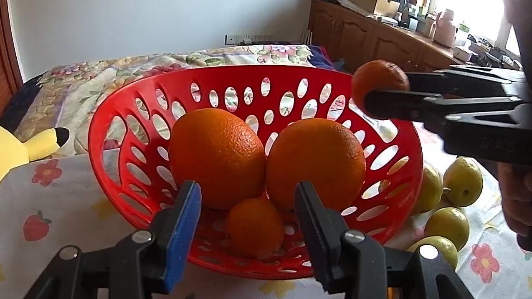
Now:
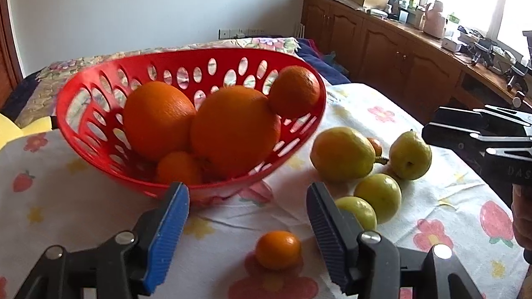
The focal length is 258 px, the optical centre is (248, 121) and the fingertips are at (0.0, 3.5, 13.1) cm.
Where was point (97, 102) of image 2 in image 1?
[134, 133]
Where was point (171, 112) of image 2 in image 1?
[238, 149]
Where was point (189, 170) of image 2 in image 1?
[269, 222]
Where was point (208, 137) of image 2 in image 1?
[289, 181]
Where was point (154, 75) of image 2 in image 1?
[198, 96]
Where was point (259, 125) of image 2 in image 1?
[346, 166]
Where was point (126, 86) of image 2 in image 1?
[166, 110]
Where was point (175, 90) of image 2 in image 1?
[234, 117]
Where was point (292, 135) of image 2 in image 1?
[379, 176]
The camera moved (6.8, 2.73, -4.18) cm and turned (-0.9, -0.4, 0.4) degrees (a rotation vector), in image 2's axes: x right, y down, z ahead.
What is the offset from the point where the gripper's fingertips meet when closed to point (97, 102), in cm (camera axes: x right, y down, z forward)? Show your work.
Same point in image 1: (134, 133)
Lens distortion: too large to triangulate
Depth by eye ≈ 23.8 cm
Right of the camera ≈ -16.0 cm
Down from the camera ≈ -2.0 cm
From the fingertips = (right, down, depth) - fingertips = (-16.0, -2.0, 23.8) - (0.0, 3.5, 13.1) = (-16.0, -5.5, 10.7) cm
Would the fingertips close on that exact spot? no
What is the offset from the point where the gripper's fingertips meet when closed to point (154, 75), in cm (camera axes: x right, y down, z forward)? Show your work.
Same point in image 1: (198, 96)
Lens distortion: too large to triangulate
Depth by eye ≈ 31.5 cm
Right of the camera ≈ -12.2 cm
Down from the camera ≈ -5.9 cm
From the fingertips = (right, down, depth) - fingertips = (-12.2, -5.9, 31.5) - (0.0, 3.5, 13.1) = (-12.2, -9.4, 18.4) cm
Would the fingertips close on that exact spot? no
